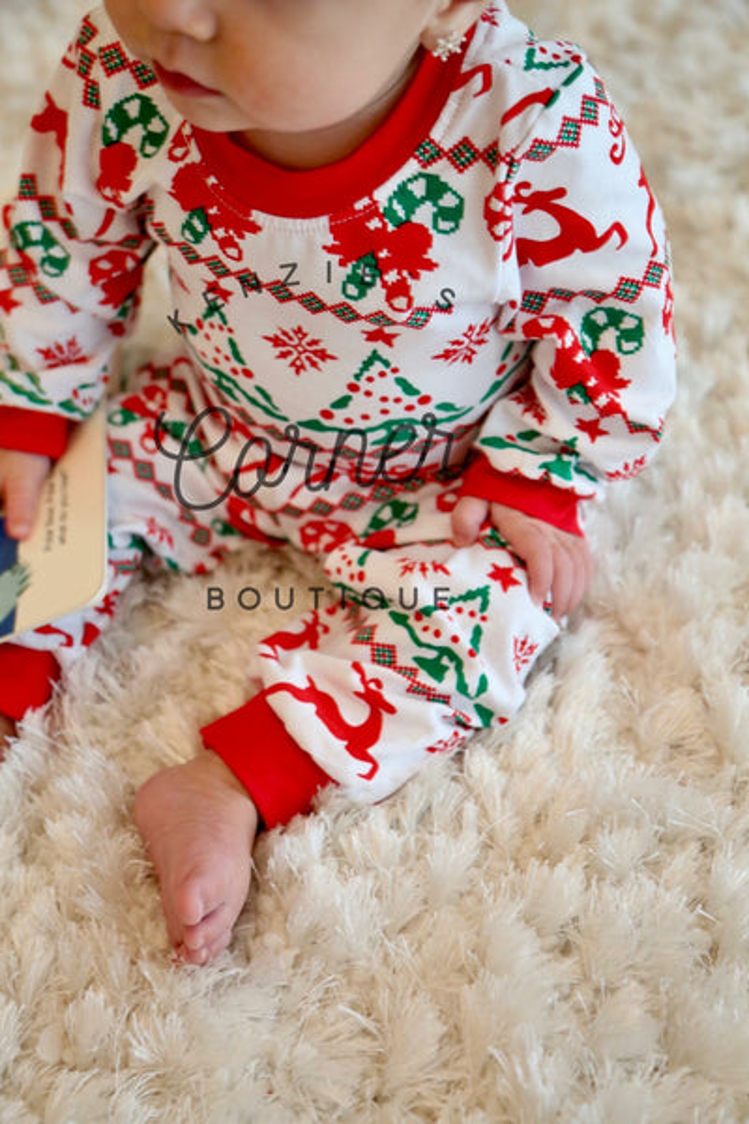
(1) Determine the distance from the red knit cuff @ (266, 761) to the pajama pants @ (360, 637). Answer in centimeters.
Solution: Straight line: 7.1 cm.
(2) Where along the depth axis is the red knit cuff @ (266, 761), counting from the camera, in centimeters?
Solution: 73.5 cm.
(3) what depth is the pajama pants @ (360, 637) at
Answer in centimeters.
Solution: About 76.3 cm from the camera.
